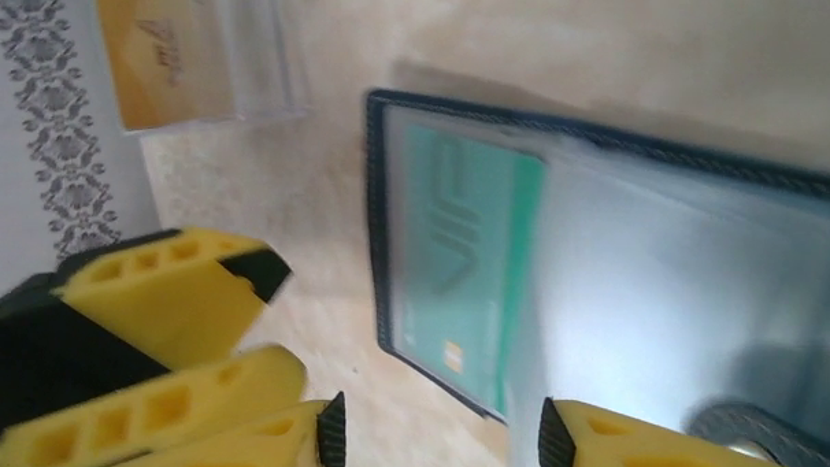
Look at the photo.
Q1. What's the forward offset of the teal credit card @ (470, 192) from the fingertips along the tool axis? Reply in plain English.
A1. Roughly 7.9 cm ahead of the tips.

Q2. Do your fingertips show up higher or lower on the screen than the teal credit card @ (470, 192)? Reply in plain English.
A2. The fingertips are lower in the photo.

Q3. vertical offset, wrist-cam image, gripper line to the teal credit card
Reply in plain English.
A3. 1.1 cm up in the tool frame.

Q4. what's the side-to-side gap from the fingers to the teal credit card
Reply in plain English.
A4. Should be 0.9 cm to the right.

